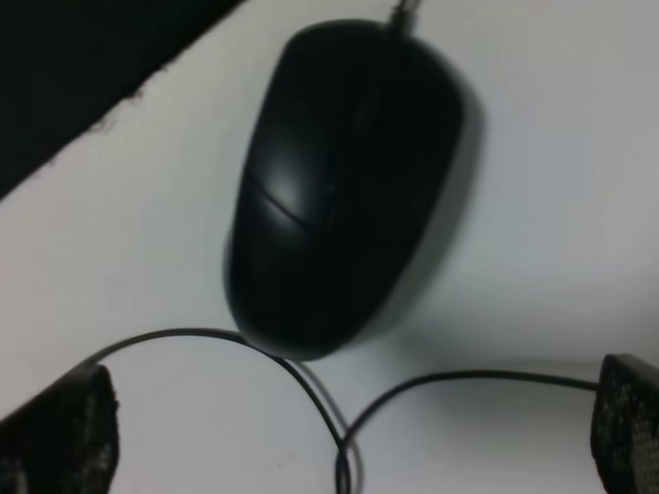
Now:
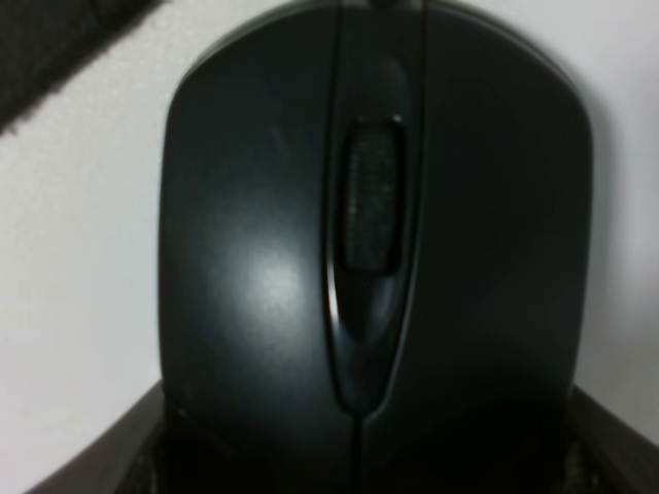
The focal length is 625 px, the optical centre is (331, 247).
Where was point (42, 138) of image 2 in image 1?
[184, 89]
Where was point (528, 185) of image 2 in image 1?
[422, 95]
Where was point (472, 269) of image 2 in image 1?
[395, 132]
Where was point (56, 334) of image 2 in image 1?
[181, 203]
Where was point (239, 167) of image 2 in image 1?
[287, 87]
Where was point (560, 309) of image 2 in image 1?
[439, 154]
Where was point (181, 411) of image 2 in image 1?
[258, 206]
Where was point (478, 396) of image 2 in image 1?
[399, 194]
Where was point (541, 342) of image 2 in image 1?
[430, 169]
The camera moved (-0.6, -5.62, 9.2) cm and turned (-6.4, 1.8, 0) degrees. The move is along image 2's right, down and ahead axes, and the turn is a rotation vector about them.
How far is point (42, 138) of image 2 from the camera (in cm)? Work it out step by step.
Match in image 1: (184, 89)
Lens distortion: small
Without the rotation = (184, 89) rotated by (6.4, -1.8, 0) degrees = (157, 11)
Shift in y = 11 - 138 = -127 px
Pixels from centre = 11 - 247 = -236 px
Depth = (focal length × move down - pixels from centre × move ahead) / shift = (625 × (-5.62) - (-236) × 9.2) / (-127) = (-3512.5 - (-2171.2)) / (-127) = -1341.3 / (-127) = 10.6 cm
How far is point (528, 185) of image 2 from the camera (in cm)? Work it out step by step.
Match in image 1: (422, 95)
Lens distortion: small
Without the rotation = (422, 95) rotated by (6.4, -1.8, 0) degrees = (405, 19)
Shift in y = 19 - 185 = -166 px
Pixels from centre = 19 - 247 = -228 px
Depth = (focal length × move down - pixels from centre × move ahead) / shift = (625 × (-5.62) - (-228) × 9.2) / (-166) = (-3512.5 - (-2097.6)) / (-166) = -1414.9 / (-166) = 8.5 cm
